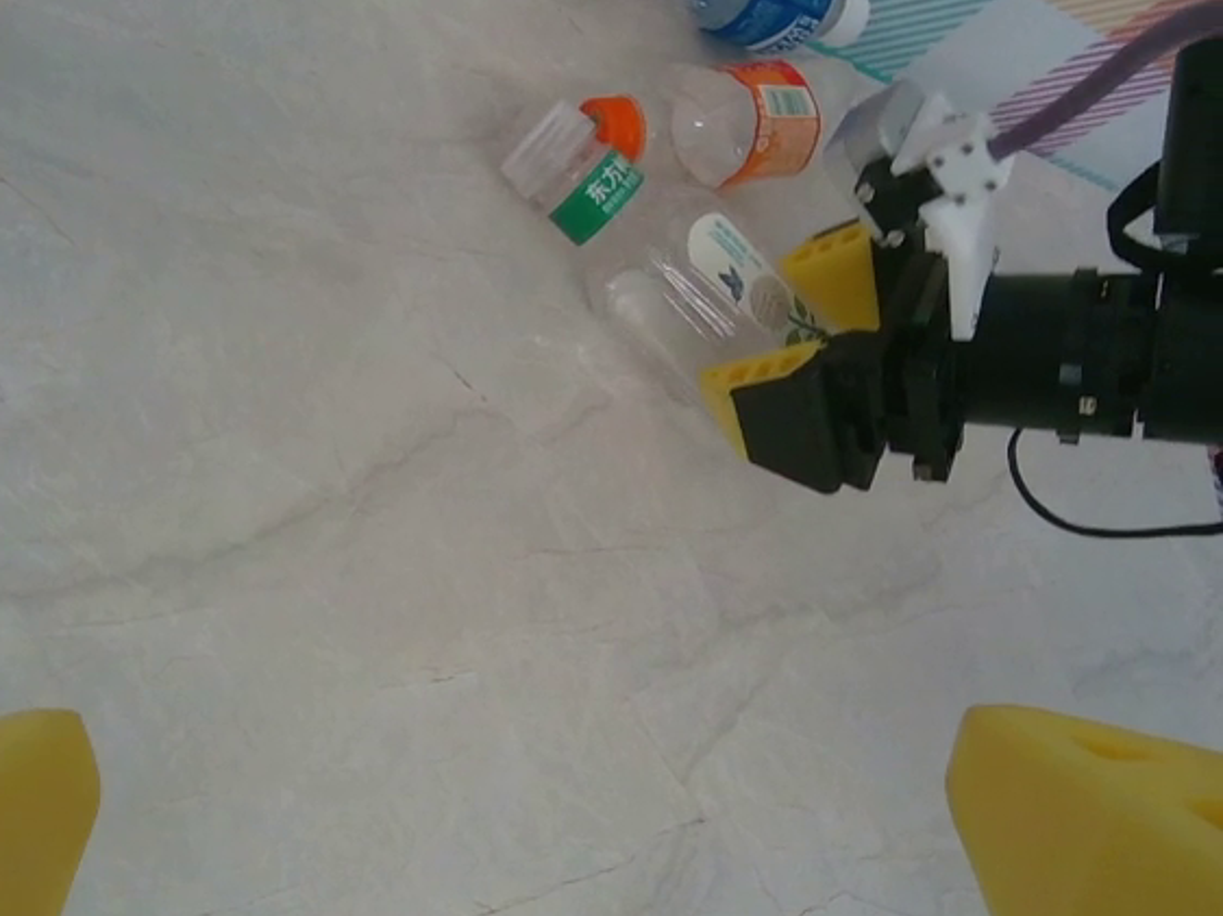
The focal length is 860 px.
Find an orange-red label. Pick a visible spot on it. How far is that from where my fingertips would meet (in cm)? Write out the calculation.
Where the fingertips would meet: pixel (521, 754), depth ≈ 9.3 cm
Orange-red label: pixel (791, 114), depth ≈ 39.1 cm
Forward = object depth - fingertip depth = 39.1 - 9.3 = 29.8 cm
Right of the fingertips ≈ 12.7 cm
Down from the fingertips ≈ -18.1 cm
Straight-line distance = sqrt(forward^2 + right^2 + down^2) = sqrt(29.8^2 + 12.7^2 + (-18.1)^2) = 37.1 cm
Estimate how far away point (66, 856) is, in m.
0.088
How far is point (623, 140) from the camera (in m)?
0.366
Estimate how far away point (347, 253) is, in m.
0.333
